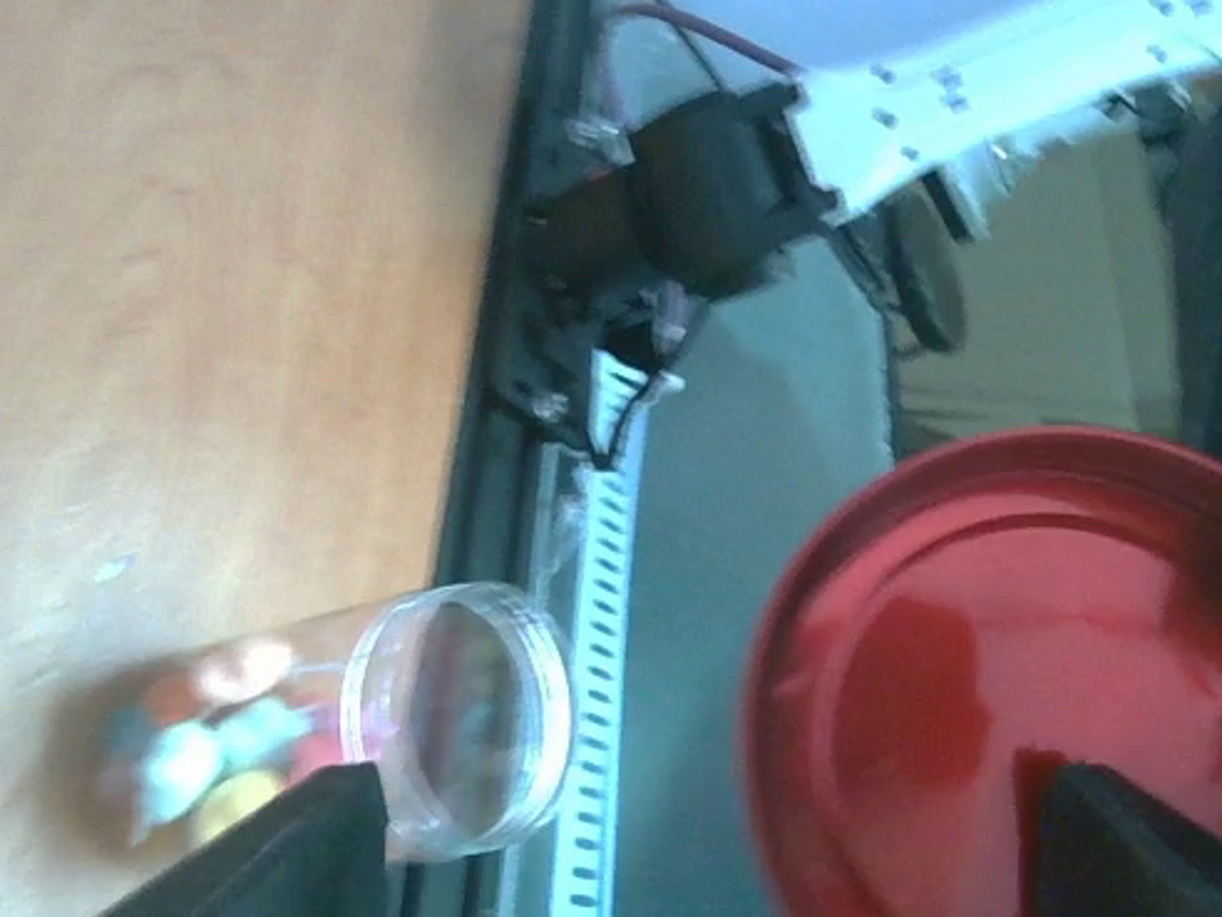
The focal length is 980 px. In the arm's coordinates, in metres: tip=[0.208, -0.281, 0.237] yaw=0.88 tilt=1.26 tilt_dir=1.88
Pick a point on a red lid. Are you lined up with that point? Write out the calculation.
Red lid: at (1029, 597)
Going straight down, the gripper lands at: (716, 827)
Gap right in the image ≈ 0.015 m
Gap up in the image ≈ 0.023 m
Image right, in the arm's axes = (cos(yaw), sin(yaw)) = (cos(0.88), sin(0.88)) = (0.637, 0.771)
Image up, in the arm's axes = (-sin(yaw), cos(yaw)) = (-0.771, 0.637)
Move = gap right · image right + gap up · image up = 0.015 · (0.637, 0.771) + 0.023 · (-0.771, 0.637) = (-0.008, 0.026) m
New position = tip + move = (0.208, -0.281) + (-0.008, 0.026) = (0.200, -0.255) m
Distance to move = √((-0.008)² + 0.026²) = 0.027 m
Lined up (within 0.02 m)? 0.027 ≥ 0.02, so no
